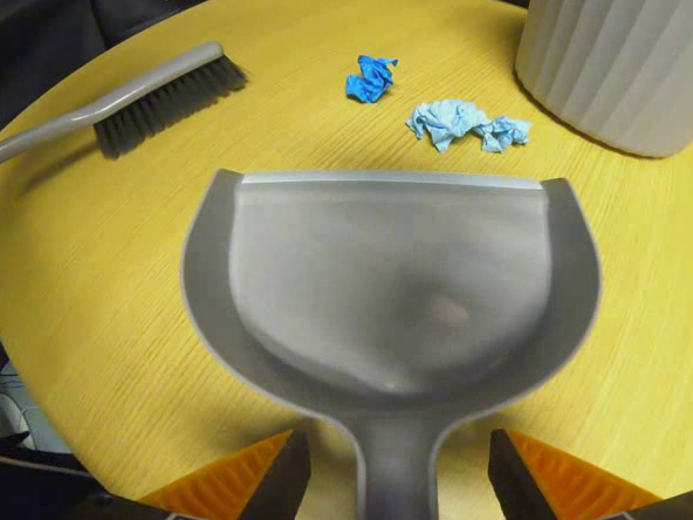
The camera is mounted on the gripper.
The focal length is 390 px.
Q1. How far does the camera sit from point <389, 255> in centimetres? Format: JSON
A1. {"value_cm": 19.8}

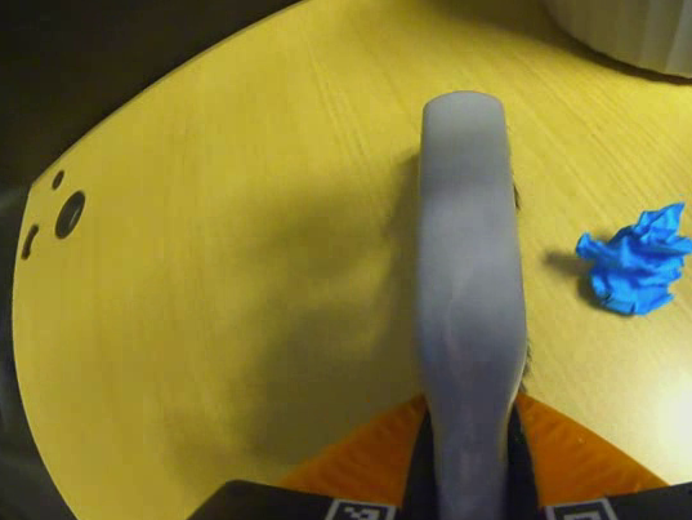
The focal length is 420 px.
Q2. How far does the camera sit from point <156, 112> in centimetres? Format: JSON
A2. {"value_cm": 33.1}

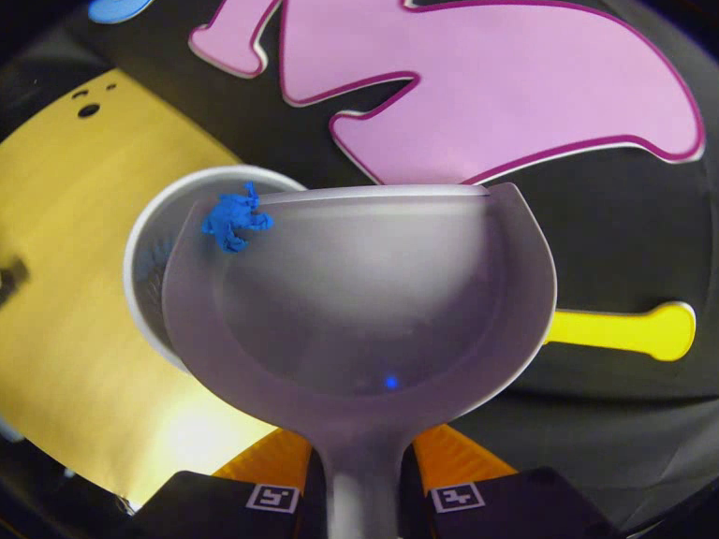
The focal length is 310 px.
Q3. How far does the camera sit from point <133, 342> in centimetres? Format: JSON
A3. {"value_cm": 30.8}

